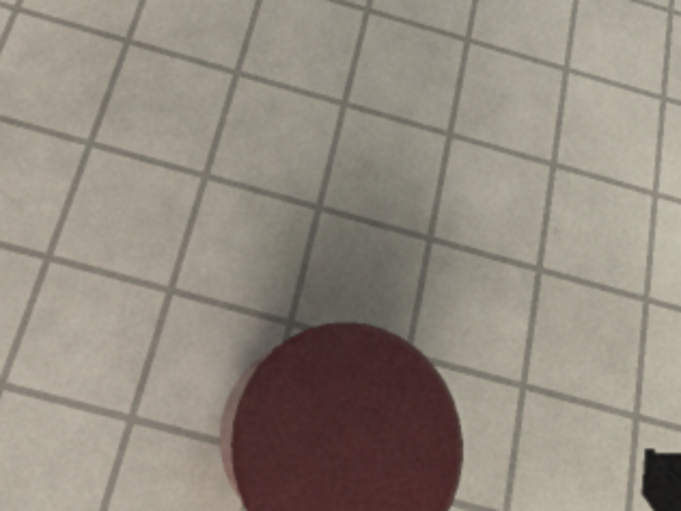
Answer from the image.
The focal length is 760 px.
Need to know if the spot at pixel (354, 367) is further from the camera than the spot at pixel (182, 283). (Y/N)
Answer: N
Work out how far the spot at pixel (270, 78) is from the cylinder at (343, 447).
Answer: 107 millimetres
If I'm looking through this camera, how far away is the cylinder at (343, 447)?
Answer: 146 millimetres
